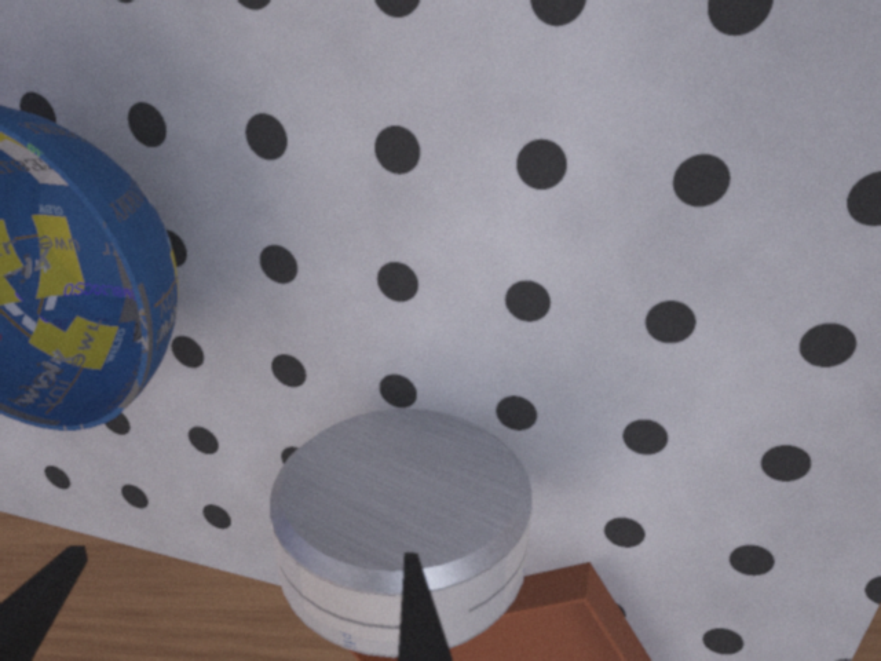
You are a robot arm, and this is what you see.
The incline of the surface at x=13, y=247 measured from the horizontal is 47 degrees.
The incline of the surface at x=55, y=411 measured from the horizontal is 82 degrees.
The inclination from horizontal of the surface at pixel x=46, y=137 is 81 degrees.
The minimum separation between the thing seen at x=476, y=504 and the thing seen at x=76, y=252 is 52 millimeters.
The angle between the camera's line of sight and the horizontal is 58 degrees.
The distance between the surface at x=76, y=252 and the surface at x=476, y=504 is 182 millimeters.
